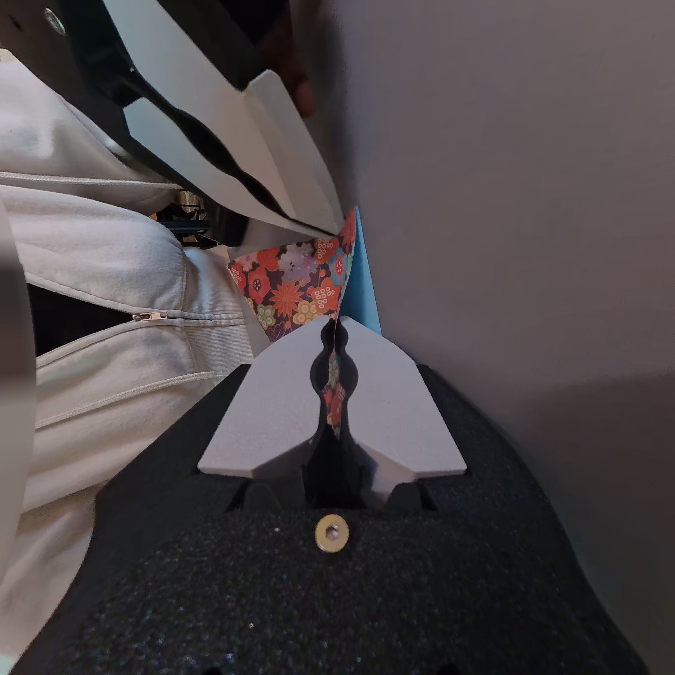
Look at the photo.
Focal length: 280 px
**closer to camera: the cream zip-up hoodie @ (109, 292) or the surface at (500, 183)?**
The surface at (500, 183) is closest.

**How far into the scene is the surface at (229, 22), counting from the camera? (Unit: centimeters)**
The surface at (229, 22) sits about 7.5cm away.

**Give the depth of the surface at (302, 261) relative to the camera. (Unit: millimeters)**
The surface at (302, 261) sits about 150mm away.

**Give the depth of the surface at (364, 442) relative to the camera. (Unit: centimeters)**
7.0cm from the camera.

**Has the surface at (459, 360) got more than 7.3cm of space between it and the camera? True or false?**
true

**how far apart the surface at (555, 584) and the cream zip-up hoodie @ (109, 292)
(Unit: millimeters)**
Around 340mm, point to point.

